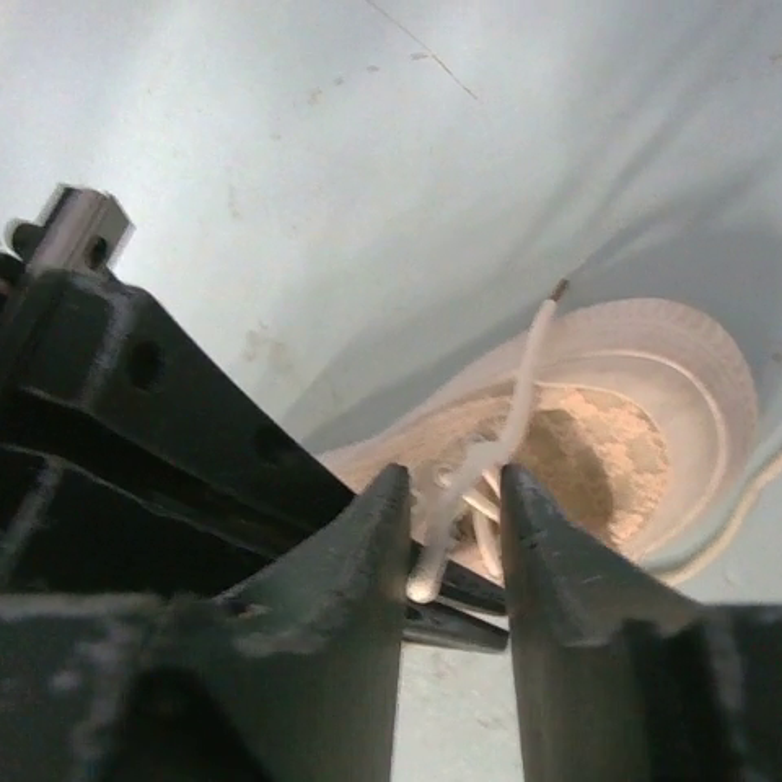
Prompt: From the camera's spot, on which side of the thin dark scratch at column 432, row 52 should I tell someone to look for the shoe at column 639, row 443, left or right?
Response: right

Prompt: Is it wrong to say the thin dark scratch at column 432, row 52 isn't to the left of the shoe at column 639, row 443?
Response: yes

